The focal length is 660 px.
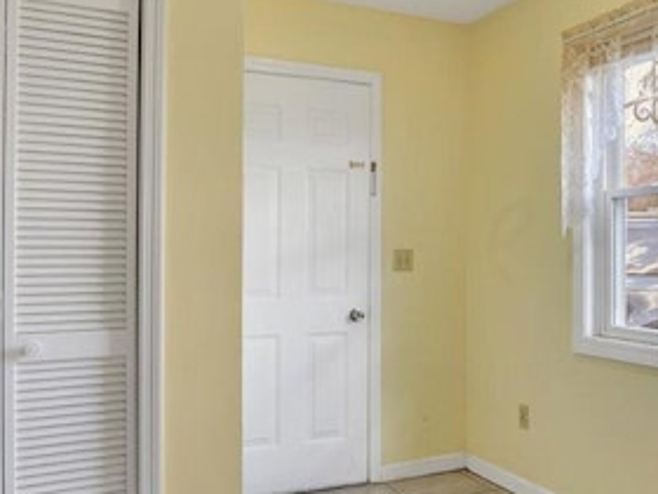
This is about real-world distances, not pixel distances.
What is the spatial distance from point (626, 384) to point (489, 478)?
3.64 feet

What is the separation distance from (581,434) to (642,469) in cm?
34

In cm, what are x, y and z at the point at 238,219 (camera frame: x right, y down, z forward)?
(-30, -9, 228)

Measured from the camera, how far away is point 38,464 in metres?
2.08

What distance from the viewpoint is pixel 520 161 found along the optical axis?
322 centimetres

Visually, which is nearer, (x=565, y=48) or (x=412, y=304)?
(x=565, y=48)

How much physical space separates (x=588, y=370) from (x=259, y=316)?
5.11 feet

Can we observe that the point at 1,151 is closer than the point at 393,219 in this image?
Yes

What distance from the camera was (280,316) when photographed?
10.8ft

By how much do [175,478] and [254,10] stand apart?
217 cm

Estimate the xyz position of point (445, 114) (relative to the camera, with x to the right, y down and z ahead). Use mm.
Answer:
(657, -733, 3611)

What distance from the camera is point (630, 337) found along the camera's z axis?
259 cm

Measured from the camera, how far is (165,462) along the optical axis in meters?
2.17

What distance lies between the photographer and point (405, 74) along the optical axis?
3.52m

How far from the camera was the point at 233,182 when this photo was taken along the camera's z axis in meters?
2.27

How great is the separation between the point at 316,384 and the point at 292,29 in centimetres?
178

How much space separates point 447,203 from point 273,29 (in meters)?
1.29

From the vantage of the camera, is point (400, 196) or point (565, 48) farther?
point (400, 196)

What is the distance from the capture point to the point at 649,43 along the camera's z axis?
95.8 inches

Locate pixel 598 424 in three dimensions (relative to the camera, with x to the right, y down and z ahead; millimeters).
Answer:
(1159, 761, 2702)

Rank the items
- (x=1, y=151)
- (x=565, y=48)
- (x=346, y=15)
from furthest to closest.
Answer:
(x=346, y=15) > (x=565, y=48) > (x=1, y=151)

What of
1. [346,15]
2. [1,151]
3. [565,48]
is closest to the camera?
[1,151]

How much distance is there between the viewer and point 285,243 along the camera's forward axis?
330cm
